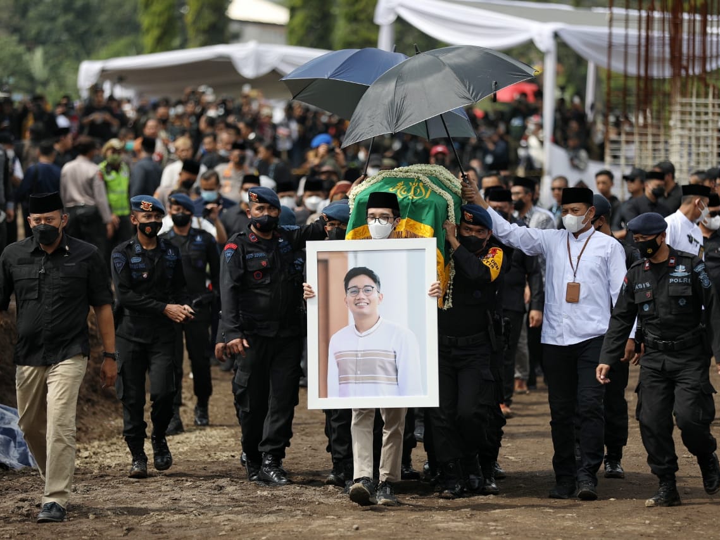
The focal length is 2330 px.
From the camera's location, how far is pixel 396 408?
52.5 ft

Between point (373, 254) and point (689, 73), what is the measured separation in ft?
70.0

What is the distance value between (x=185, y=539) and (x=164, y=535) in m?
0.32

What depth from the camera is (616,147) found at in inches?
1547

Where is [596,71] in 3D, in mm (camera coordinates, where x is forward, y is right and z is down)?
(52250, 5316, -4449)

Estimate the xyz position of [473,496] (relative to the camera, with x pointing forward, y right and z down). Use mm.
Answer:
(16620, 814, 1614)

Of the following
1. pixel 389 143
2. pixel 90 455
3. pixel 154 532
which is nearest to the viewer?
pixel 154 532

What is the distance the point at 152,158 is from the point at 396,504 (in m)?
19.0

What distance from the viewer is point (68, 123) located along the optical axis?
148 ft

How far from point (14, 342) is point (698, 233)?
7675 mm

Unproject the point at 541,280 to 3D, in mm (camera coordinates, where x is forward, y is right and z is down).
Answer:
(24426, 1900, 113)

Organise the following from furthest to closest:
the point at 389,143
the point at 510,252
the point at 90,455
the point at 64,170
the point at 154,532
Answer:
1. the point at 389,143
2. the point at 64,170
3. the point at 90,455
4. the point at 510,252
5. the point at 154,532

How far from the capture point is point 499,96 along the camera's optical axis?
231 ft

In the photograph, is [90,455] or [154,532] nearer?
[154,532]

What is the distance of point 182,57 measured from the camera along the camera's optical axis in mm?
56621

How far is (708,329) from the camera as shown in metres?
16.0

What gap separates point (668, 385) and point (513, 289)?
25.1ft

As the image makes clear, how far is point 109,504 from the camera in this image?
16.5 m

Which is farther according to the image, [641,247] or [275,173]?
[275,173]

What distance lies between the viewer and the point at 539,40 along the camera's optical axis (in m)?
37.1

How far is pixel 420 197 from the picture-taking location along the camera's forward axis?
51.7 ft

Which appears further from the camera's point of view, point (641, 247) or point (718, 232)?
point (718, 232)

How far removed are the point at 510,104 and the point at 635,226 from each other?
41.7m
